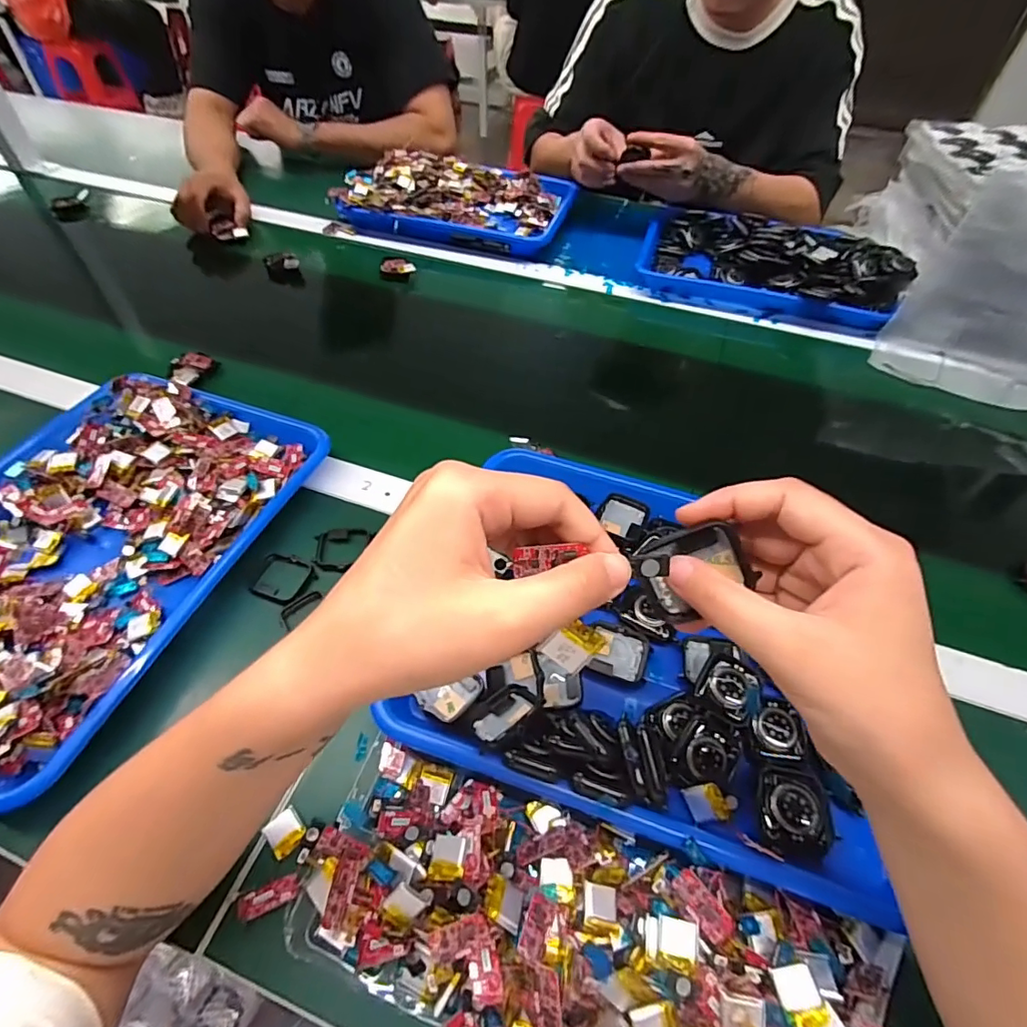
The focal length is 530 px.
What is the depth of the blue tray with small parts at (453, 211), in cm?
78.2
